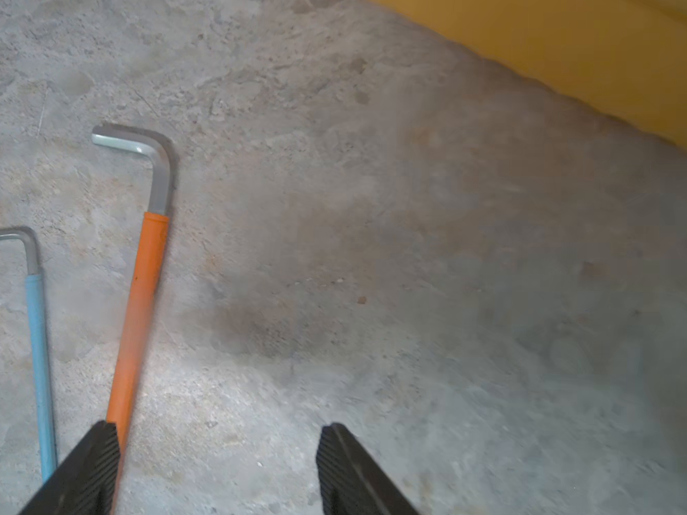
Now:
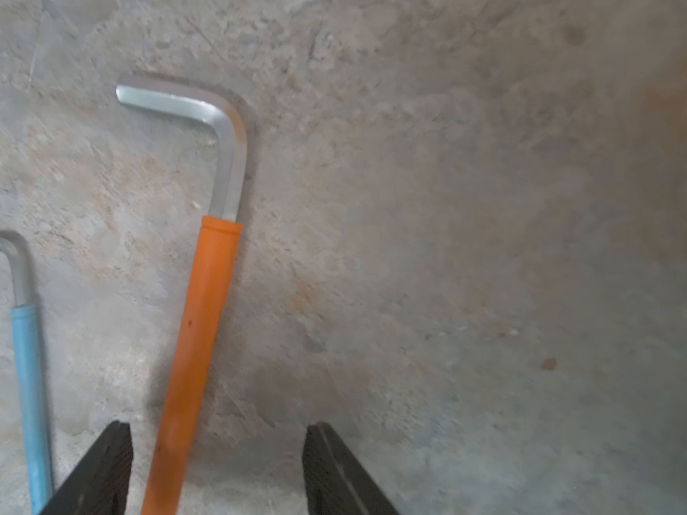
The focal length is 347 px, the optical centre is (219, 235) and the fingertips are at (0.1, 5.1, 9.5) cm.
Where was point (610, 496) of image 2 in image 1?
[404, 385]
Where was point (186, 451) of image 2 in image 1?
[136, 363]
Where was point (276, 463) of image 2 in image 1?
[197, 374]
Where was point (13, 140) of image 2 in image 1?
[28, 168]
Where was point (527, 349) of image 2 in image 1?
[348, 291]
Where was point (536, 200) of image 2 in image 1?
[347, 197]
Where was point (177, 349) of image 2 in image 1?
[130, 298]
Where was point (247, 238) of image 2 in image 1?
[175, 226]
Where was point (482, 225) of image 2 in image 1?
[316, 213]
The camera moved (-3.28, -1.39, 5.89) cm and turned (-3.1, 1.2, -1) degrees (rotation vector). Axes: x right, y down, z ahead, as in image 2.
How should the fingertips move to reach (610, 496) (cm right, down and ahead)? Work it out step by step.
Match in image 1: (404, 385)
Lens distortion: small
With the camera's turn undone = (404, 385) rotated by (3.1, -1.2, 1) degrees = (389, 365)
Parallax in x = 389 - 610 = -221 px
Pixels from centre = 389 - 219 = 170 px
Depth = (focal length * move right - pixels from centre * move ahead) / parallax = (347 * (-3.28) - 170 * 5.89) / (-221) = (-1138.16 - 1001.3) / (-221) = -2139.46 / (-221) = 9.7 cm
Right of the camera ≈ 11.0 cm
Down from the camera ≈ 6.8 cm
From the fingertips = (right, down, depth) - fingertips = (11.0, 6.8, 9.7) - (0.1, 5.1, 9.5) = (10.9, 1.7, 0.2) cm
Between the fingers? no
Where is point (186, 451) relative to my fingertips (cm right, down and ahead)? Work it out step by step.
Match in image 1: (136, 363)
Lens distortion: small
With the camera's turn undone = (136, 363) rotated by (3.1, -1.2, 1) degrees = (128, 341)
Parallax in y = 341 - 451 = -110 px
Pixels from centre = 341 - 235 = 106 px
Depth = (focal length * move down - pixels from centre * move ahead) / parallax = (347 * (-1.39) - 106 * 5.89) / (-110) = (-482.33 - 624.34) / (-110) = -1106.67 / (-110) = 10.1 cm
Right of the camera ≈ -0.9 cm
Down from the camera ≈ 5.8 cm
From the fingertips = (right, down, depth) - fingertips = (-0.9, 5.8, 10.1) - (0.1, 5.1, 9.5) = (-1.0, 0.7, 0.6) cm
Between the fingers? yes
